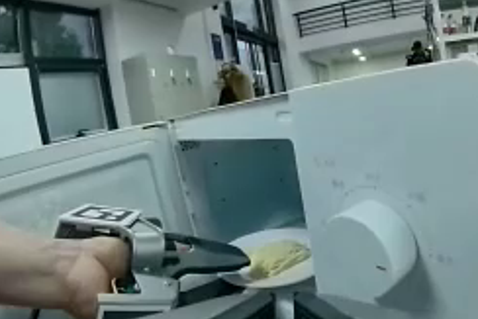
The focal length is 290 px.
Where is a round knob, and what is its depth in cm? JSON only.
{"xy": [369, 247], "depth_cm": 10.2}
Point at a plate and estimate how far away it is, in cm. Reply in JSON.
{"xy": [285, 280], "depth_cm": 29.6}
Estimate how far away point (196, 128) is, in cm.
37.3
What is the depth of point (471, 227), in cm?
8.5
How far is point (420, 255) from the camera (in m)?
0.10
